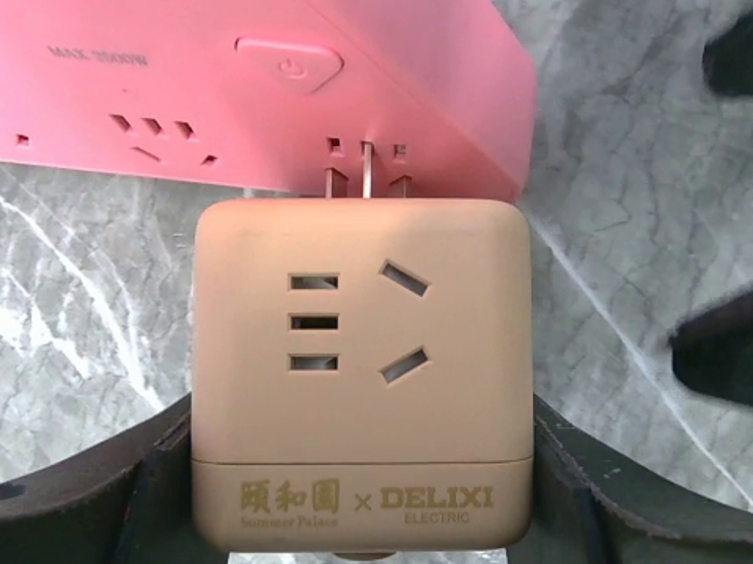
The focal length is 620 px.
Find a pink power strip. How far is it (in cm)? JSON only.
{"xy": [214, 43], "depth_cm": 8.9}
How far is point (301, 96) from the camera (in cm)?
10.0
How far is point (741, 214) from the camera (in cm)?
15.8
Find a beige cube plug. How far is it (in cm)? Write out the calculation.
Location: (363, 357)
Edge pixels: (192, 378), (532, 378)
Size in pixels = 532 - 192 = 340 px
Actual size ≈ 5.4 cm
Depth = focal length · actual size / size in pixels = 620 · 5.4 / 340 = 9.8 cm
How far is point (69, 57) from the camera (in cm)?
9.7
